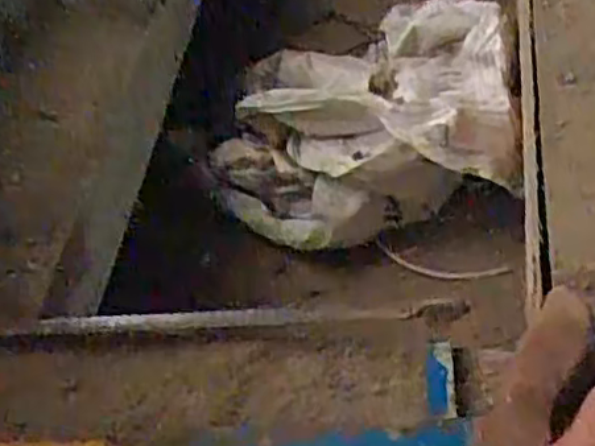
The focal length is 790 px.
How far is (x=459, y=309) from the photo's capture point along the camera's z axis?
50.3 cm

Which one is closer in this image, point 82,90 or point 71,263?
point 82,90

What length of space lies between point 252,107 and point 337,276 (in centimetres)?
19.2

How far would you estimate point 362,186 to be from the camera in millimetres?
737

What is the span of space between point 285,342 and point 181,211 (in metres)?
0.330

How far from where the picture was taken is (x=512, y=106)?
750 mm

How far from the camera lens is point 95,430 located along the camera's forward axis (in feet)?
1.644

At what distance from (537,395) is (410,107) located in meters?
0.354

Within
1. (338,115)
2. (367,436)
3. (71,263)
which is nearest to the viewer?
(367,436)

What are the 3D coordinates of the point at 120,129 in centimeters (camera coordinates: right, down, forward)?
(-16.6, -8.8, 78.0)

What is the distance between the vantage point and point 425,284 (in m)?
0.776

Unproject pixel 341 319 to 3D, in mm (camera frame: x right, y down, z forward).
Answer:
(29, 63, 516)

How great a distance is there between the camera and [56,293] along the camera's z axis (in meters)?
0.847

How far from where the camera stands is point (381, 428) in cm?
47.4

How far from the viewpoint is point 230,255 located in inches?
32.89

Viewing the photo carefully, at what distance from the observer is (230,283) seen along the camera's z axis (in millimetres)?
851

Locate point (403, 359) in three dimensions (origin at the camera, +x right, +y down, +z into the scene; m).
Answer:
(0.068, 0.088, 0.503)

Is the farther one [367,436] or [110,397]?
[110,397]

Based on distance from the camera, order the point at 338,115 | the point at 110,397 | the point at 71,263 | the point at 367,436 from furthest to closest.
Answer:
the point at 71,263 → the point at 338,115 → the point at 110,397 → the point at 367,436

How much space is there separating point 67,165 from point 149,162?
81 millimetres

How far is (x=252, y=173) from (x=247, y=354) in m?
0.312

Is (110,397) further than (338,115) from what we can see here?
No

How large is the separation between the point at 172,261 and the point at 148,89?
0.604 ft
